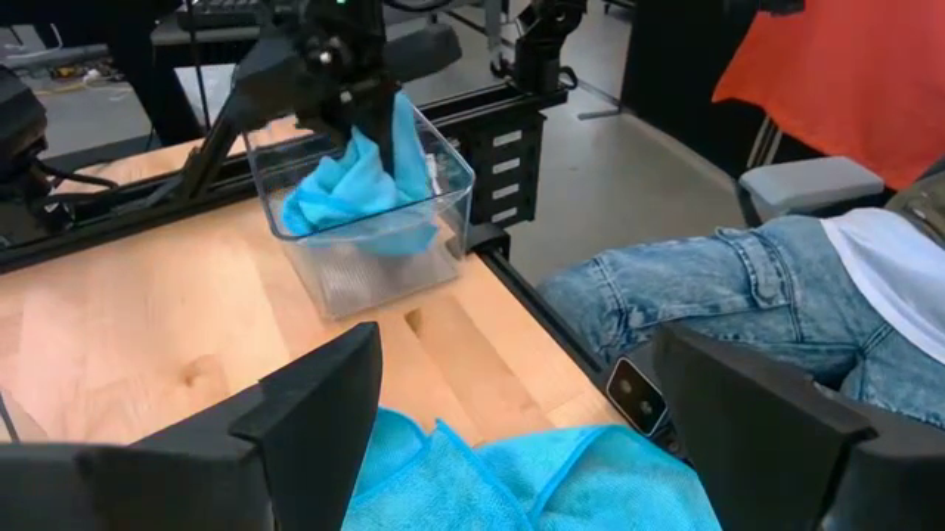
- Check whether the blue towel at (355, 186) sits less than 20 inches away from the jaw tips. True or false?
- True.
